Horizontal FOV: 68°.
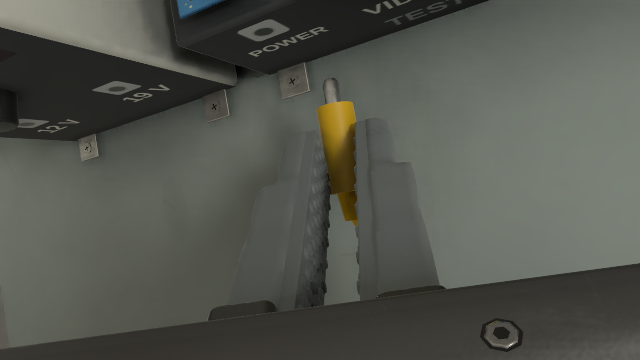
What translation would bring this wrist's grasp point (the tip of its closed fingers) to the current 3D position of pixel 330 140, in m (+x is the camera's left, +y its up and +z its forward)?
(0.004, 0.004, -0.003)

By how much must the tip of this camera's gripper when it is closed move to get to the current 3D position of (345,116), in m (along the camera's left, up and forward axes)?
(-0.001, 0.011, -0.003)

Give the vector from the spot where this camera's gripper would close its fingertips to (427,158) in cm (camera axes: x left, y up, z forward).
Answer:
(-3.5, 0.0, 3.3)

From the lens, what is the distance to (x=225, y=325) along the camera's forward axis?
69 mm

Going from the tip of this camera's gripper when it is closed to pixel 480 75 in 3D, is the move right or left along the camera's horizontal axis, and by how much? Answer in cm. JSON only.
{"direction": "right", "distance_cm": 5.2}

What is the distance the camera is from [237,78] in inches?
8.77

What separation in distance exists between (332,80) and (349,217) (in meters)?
0.044

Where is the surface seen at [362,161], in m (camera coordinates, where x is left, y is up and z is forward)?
(-0.011, 0.005, 0.125)

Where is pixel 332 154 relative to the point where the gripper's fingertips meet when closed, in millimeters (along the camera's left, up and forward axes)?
(3, -1, -4)

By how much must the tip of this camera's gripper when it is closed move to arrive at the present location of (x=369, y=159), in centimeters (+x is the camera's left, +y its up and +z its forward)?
(-0.6, -0.3, -2.8)

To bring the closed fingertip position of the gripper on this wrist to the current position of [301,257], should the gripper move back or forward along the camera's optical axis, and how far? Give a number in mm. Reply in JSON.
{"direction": "back", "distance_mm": 54}

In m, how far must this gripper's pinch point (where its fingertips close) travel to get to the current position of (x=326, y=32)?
0.051

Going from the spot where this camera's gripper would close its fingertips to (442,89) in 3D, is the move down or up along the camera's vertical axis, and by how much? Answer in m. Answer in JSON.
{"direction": "up", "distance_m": 0.026}

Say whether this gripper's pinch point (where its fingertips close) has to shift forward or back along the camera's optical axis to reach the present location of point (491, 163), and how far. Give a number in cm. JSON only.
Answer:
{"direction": "forward", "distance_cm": 2.3}

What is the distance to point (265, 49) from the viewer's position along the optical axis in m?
0.182

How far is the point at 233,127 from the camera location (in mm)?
225

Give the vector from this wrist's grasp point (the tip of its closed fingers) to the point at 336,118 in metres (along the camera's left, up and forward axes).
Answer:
(0.002, 0.010, -0.004)

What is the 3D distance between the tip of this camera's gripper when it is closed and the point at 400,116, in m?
0.048
